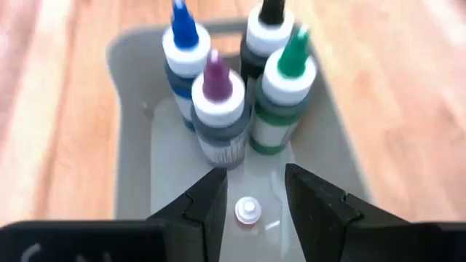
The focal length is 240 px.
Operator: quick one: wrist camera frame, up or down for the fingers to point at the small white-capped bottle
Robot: down
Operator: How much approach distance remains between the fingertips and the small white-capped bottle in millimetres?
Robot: 50 millimeters
